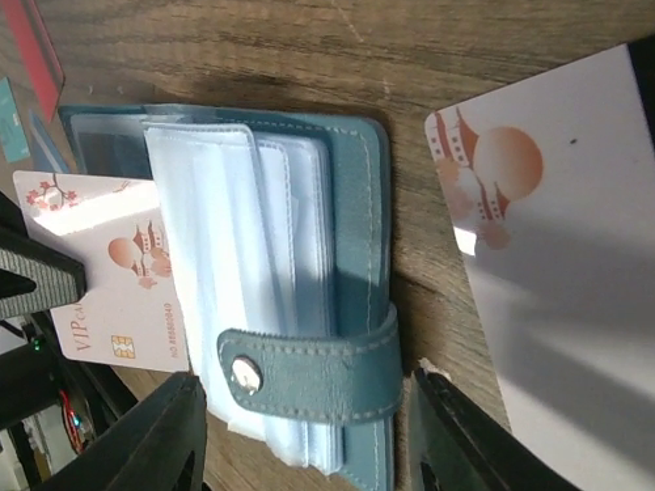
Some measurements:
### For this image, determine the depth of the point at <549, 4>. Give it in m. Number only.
0.075

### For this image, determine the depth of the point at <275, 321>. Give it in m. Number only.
0.130

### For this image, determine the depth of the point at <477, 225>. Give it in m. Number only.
0.096

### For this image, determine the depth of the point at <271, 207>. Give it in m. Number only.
0.119

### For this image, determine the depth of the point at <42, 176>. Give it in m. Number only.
0.161

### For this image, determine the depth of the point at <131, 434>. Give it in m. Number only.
0.069

